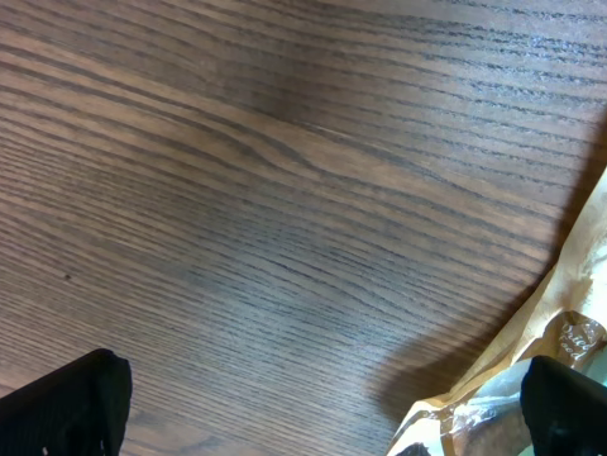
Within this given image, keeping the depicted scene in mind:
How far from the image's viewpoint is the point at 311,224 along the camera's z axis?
162 millimetres

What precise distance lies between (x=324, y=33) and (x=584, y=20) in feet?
0.268

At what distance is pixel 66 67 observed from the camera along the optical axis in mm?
157

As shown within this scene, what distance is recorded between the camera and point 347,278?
0.548 ft

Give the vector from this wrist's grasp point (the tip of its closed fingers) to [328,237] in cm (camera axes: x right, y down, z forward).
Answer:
(0.7, -3.0, 6.7)

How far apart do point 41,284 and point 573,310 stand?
8.80 inches

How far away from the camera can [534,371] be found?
89 millimetres

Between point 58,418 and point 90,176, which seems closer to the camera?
point 58,418

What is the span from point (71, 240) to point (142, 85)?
7.7cm

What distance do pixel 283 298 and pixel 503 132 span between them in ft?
0.349

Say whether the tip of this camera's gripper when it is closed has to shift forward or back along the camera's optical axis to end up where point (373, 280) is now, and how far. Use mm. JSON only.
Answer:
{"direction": "forward", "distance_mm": 70}

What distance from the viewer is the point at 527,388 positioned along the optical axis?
9.2 centimetres

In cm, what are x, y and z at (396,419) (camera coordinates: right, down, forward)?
(4.3, 8.9, 18.8)

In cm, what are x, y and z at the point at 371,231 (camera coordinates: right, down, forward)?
(2.6, 0.1, 15.8)

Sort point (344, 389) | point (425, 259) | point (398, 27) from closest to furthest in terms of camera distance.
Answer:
point (398, 27), point (425, 259), point (344, 389)

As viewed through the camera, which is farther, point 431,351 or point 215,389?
point 215,389

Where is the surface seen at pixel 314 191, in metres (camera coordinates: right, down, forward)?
(0.004, -0.014, 0.157)

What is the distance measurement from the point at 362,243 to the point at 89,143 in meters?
0.115

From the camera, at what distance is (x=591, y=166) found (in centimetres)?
13.6

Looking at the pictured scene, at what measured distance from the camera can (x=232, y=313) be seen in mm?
183

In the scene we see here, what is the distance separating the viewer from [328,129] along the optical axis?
148 millimetres

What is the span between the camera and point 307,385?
0.189m

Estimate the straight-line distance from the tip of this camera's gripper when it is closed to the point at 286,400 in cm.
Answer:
11.1

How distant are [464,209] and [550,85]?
0.161 ft

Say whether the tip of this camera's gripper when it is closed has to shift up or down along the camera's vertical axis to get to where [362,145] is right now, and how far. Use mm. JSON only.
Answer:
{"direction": "up", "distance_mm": 64}

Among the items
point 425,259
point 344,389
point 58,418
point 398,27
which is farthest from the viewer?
point 344,389
